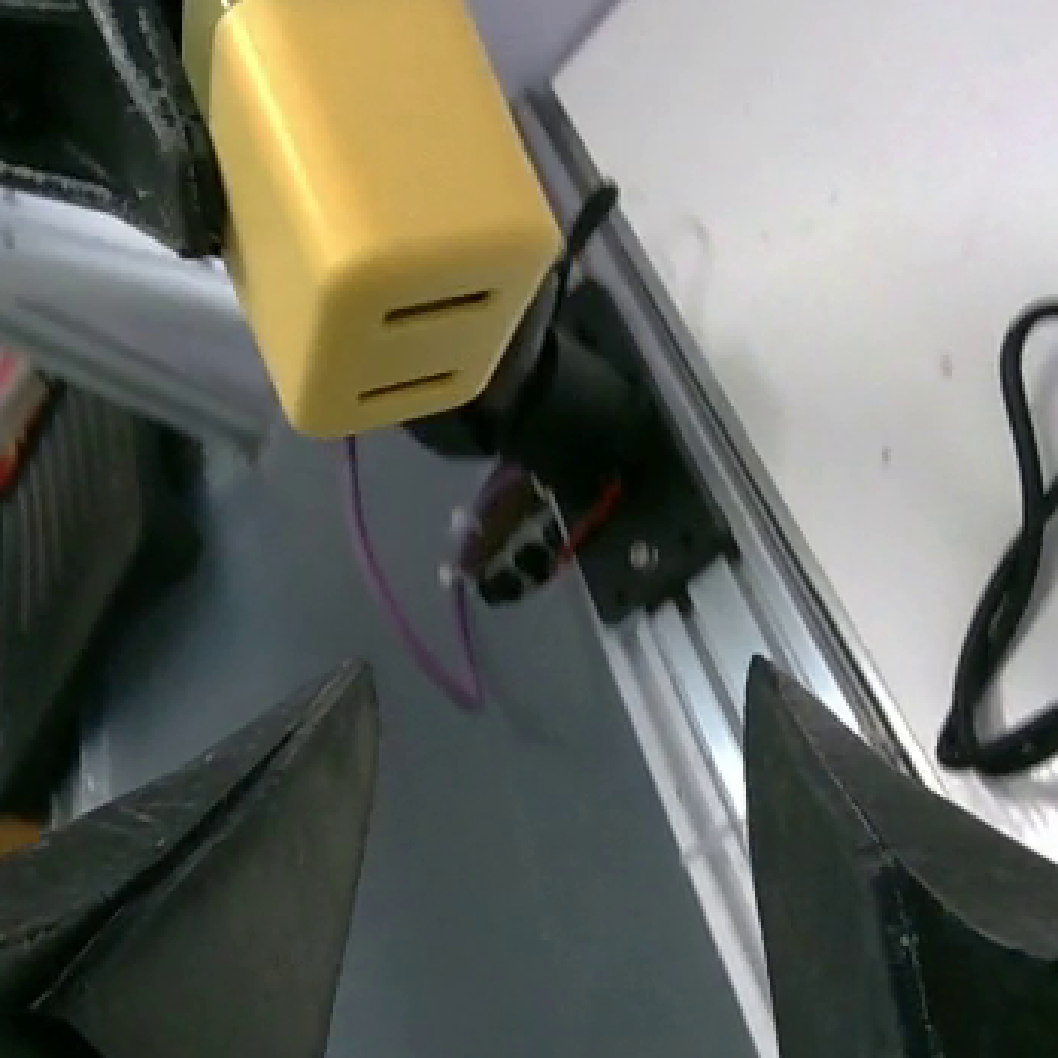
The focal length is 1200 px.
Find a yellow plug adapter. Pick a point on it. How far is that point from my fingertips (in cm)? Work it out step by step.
Where the fingertips would meet: at (555, 693), depth: about 14.9 cm
Yellow plug adapter: at (395, 234), depth: about 11.3 cm
Forward = object depth - fingertip depth = 11.3 - 14.9 = -3.6 cm
Right of the fingertips: about -1.4 cm
Down from the fingertips: about -4.8 cm
Straight-line distance = sqrt(forward^2 + right^2 + down^2) = sqrt((-3.6)^2 + (-1.4)^2 + (-4.8)^2) = 6.2 cm
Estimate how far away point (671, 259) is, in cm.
59.7
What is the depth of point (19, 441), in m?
1.260
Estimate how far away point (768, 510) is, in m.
0.494
